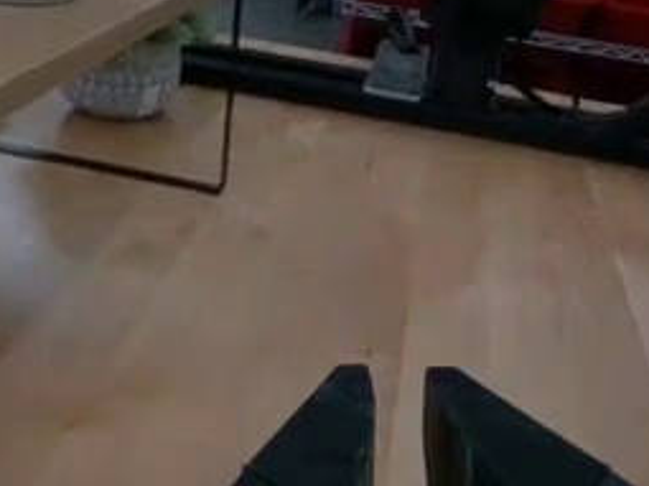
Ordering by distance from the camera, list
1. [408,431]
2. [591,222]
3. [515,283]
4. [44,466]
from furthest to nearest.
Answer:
[591,222] > [515,283] > [408,431] > [44,466]

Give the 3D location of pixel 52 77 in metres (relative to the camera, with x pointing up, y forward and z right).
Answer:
(0.056, 0.278, -0.092)

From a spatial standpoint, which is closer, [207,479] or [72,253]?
[207,479]

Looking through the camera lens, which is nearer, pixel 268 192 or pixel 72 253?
pixel 72 253

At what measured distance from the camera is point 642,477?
1.140ft

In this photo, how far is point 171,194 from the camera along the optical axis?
520mm

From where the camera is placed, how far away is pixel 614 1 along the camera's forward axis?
190.7 cm

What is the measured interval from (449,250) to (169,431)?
0.236 m

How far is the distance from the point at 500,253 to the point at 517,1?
24.1 centimetres

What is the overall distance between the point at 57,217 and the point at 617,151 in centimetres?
45.7

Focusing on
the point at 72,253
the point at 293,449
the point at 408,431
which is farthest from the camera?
the point at 72,253

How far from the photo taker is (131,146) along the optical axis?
1.895ft

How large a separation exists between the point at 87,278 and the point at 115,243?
0.040 metres

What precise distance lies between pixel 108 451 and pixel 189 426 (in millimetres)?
35

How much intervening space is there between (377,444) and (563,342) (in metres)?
0.143

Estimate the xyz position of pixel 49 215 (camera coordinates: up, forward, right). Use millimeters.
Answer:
(16, 478, -159)

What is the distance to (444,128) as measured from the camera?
70.1 centimetres

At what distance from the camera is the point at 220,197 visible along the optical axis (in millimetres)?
530

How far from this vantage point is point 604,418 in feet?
1.247

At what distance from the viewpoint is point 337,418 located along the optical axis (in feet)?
0.286

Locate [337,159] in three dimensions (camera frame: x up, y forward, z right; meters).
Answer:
(0.061, 0.609, 0.009)

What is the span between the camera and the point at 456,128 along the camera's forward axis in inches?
27.50

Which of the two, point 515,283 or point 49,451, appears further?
point 515,283
